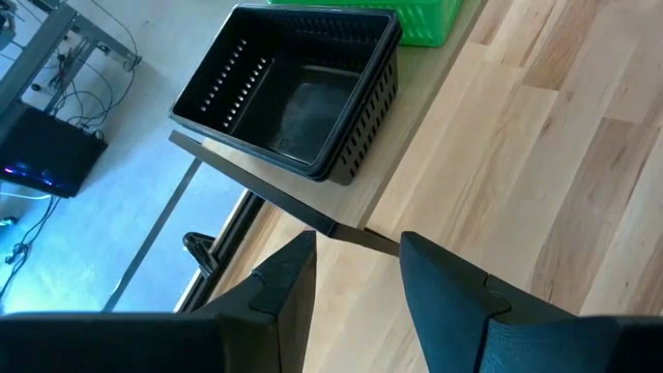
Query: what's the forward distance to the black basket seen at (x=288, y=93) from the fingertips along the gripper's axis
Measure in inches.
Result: 8.3 inches.
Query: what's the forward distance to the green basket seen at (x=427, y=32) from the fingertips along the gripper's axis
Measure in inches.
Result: 6.6 inches.
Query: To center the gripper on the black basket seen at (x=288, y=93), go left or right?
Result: Left.
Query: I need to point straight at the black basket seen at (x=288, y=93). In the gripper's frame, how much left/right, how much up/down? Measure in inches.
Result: 2.0 inches to the left and 1.3 inches up.
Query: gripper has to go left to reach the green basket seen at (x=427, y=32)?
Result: No.
